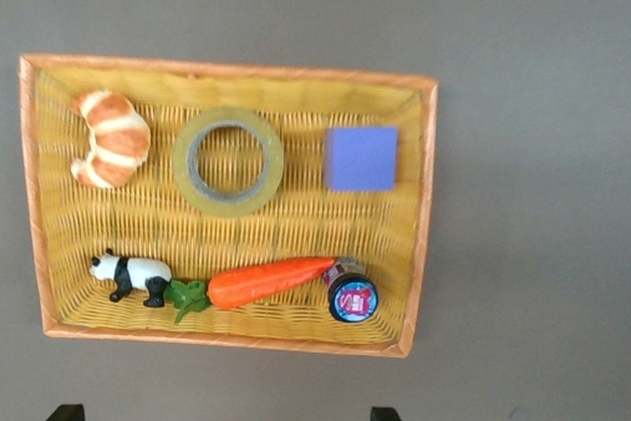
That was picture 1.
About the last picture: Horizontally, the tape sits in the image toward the left.
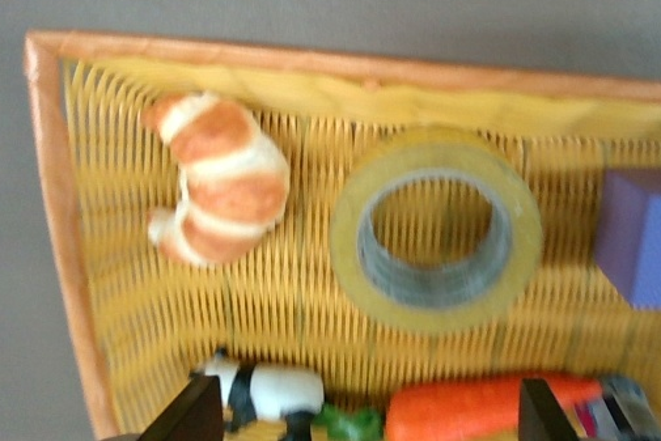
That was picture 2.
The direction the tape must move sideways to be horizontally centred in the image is left.
